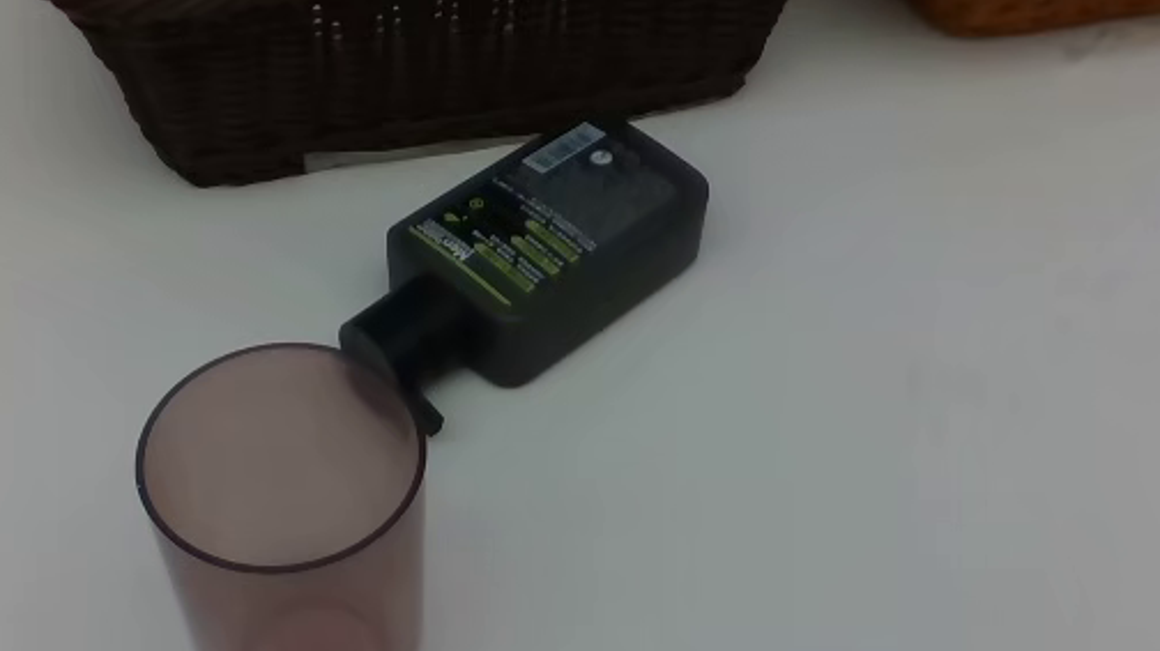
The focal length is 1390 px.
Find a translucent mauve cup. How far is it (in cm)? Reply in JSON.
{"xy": [284, 537], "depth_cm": 39.2}
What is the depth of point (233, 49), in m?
0.472
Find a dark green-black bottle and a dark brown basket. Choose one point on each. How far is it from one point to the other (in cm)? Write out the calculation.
Dark green-black bottle: at (537, 249), depth ≈ 45.7 cm
Dark brown basket: at (413, 51), depth ≈ 49.6 cm
Offset across the image ≈ 8.6 cm
Depth offset = 49.6 - 45.7 = 3.9 cm
Straight-line distance = √(offset across the image² + depth offset²) = √(8.6² + 3.9²) = 9.4 cm
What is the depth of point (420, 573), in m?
0.369
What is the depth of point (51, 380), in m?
0.475
